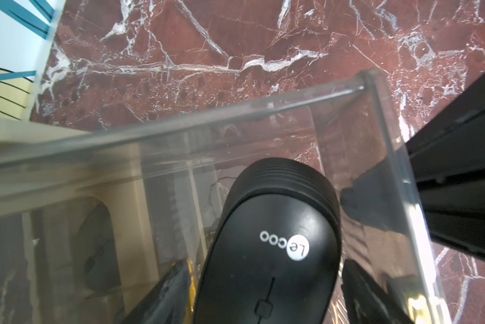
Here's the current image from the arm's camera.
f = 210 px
1. the move, not forward, that aims the claw at the white logo at (300, 241)? Measure in cm. Tell me briefly.
Jog 1.5 centimetres right and 1.4 centimetres up.
2. To point the jaws dead-on at the black mouse, how much should they move horizontally and vertically in the tool frame? Measure in cm. Tell me briefly.
Approximately 0.0 centimetres left and 1.1 centimetres up.
